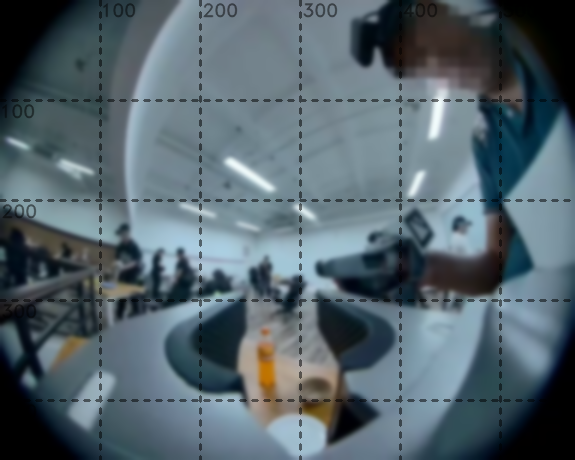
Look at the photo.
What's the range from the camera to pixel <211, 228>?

Looks like 569 cm.

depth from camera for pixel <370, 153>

Estimated at 293 cm.

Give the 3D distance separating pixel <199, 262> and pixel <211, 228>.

Estimated: 159 cm.

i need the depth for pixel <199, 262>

Around 507 cm.

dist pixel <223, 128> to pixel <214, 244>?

My estimate is 488 cm.

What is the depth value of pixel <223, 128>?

It's 218 cm away.

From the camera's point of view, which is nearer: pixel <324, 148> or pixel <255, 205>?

That's pixel <324, 148>.

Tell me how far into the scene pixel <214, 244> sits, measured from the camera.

Estimated at 571 cm.

